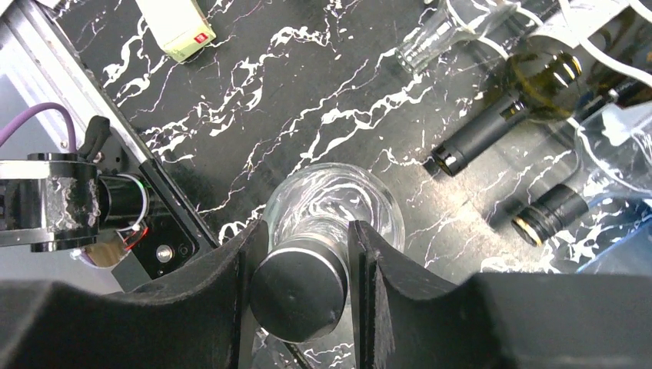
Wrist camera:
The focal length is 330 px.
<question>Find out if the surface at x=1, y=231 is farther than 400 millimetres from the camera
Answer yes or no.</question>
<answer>No</answer>
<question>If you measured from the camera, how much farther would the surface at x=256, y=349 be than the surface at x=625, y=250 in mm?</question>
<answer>74</answer>
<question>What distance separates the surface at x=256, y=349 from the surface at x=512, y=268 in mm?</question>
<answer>275</answer>
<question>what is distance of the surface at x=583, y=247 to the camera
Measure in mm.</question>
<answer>298</answer>
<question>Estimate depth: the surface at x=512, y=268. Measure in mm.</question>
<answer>310</answer>
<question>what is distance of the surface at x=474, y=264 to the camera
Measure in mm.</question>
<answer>317</answer>
